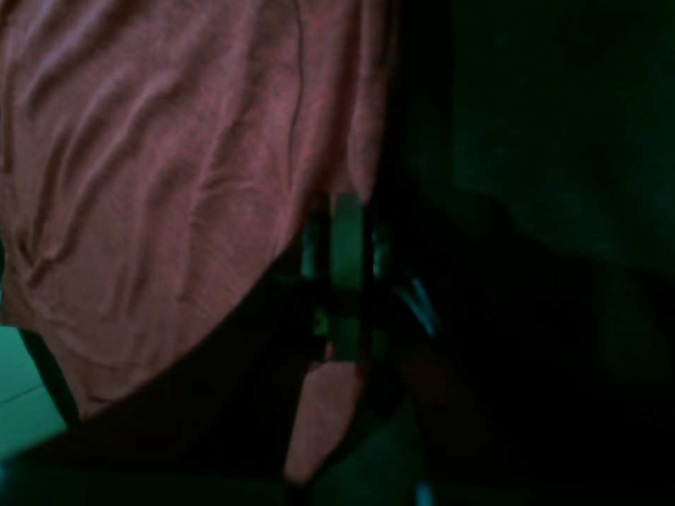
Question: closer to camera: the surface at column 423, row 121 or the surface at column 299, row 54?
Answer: surface at column 423, row 121

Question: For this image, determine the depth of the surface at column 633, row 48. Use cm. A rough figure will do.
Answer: 7

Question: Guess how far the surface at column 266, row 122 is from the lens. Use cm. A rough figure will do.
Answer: 14

